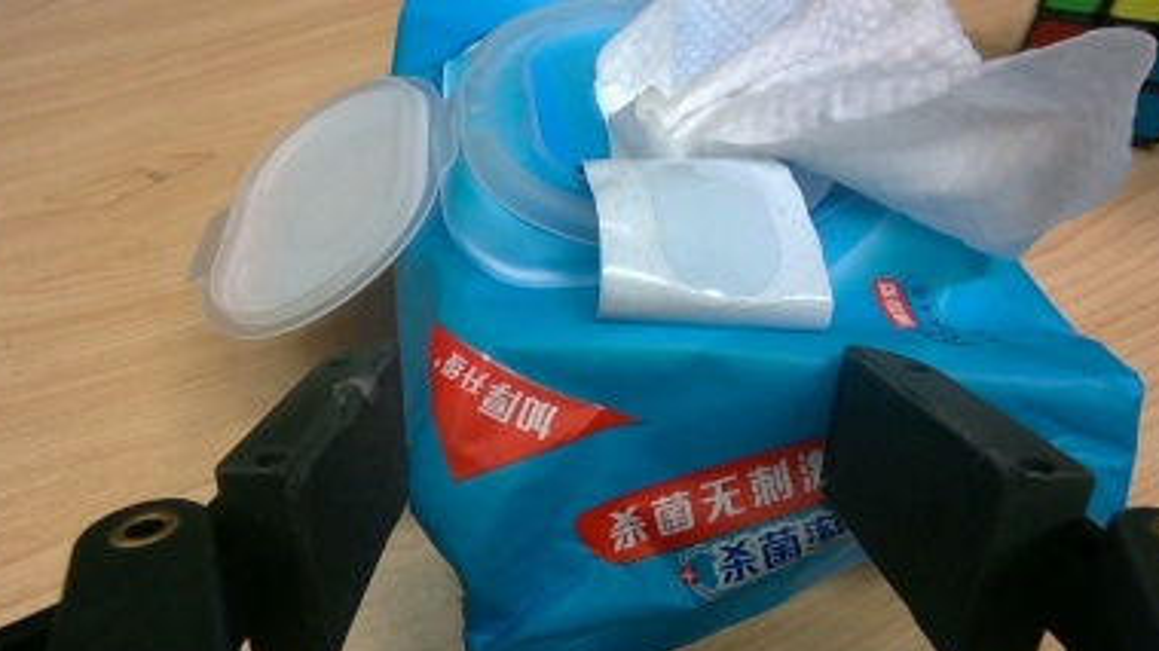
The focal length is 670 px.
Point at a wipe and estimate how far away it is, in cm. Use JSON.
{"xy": [845, 87], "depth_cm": 11.4}
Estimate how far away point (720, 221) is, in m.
0.109
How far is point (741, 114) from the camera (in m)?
0.124
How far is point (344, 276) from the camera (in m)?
0.136
